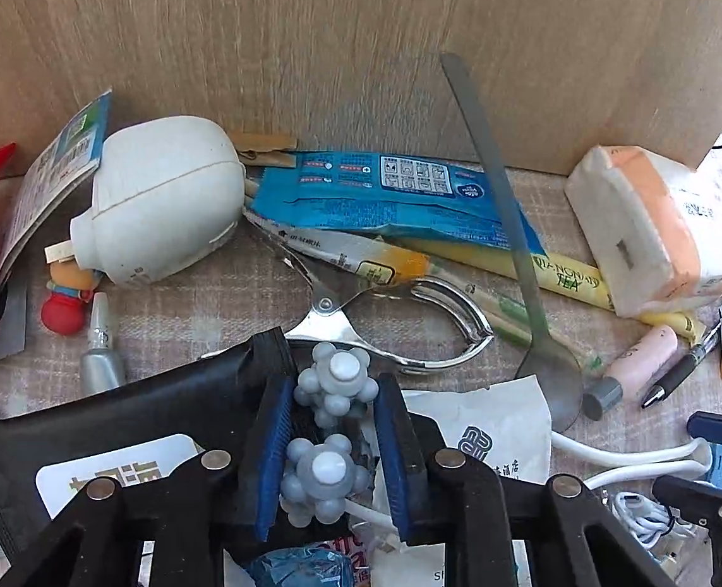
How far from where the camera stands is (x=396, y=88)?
0.149 m

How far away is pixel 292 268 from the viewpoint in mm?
157

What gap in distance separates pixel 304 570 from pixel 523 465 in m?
0.081

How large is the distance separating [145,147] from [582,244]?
20.6cm

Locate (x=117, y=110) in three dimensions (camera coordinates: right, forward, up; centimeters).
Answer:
(-10.9, 13.6, 8.3)

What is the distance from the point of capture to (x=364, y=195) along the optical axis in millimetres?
158

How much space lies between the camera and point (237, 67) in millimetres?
132

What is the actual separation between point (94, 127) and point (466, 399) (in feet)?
0.565

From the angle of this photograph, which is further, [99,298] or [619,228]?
[619,228]

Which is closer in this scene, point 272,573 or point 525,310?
point 272,573

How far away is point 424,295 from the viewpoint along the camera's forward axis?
14.7cm

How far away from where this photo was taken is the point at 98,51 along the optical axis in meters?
0.110

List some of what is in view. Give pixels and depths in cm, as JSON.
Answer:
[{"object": "tall wooden board", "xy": [341, 12], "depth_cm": 11.8}, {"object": "grey bumpy roller", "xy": [324, 480], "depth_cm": 8.9}]

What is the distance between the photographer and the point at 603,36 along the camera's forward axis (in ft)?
0.394

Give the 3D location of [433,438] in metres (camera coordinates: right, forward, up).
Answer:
(0.018, 0.091, -0.036)

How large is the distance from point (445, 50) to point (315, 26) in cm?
5.3

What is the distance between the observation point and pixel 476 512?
6.3cm

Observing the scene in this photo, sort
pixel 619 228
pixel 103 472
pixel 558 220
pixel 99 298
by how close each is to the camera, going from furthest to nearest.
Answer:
pixel 558 220
pixel 619 228
pixel 99 298
pixel 103 472
